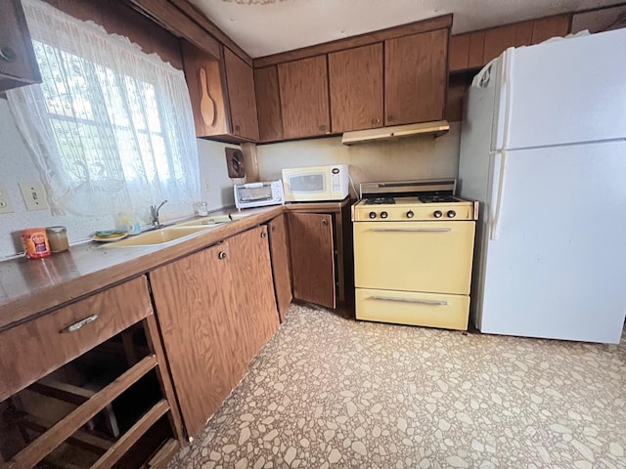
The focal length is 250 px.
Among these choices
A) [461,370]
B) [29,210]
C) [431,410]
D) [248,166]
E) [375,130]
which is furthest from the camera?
[248,166]

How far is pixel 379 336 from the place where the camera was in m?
1.81

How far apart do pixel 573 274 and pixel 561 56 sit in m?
1.21

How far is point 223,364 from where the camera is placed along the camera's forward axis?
1.26 m

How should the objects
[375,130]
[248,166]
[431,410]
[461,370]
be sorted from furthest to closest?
[248,166] > [375,130] > [461,370] > [431,410]

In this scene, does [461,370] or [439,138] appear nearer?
[461,370]

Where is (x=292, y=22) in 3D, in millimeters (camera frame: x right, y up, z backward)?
(-135, 1429, -1711)

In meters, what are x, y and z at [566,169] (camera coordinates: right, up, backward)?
(1.41, 0.36, -1.41)

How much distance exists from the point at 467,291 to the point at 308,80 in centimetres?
203

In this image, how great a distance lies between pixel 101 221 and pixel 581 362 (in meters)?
2.73

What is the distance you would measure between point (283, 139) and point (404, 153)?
112cm

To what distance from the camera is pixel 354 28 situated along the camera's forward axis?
1.84 metres

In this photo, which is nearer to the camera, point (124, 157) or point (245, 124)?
point (124, 157)

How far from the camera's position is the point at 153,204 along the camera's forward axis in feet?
4.94

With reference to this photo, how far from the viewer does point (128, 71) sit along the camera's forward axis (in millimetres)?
1348

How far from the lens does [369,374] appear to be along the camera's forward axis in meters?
1.47

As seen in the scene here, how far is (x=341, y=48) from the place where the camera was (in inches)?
78.0

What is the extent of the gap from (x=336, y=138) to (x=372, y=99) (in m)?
0.51

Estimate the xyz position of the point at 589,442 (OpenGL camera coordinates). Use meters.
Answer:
(1.15, -0.86, -1.05)

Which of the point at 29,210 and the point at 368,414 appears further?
the point at 368,414

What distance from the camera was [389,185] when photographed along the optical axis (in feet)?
7.63

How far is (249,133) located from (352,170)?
1.00 metres

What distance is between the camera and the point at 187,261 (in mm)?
1053
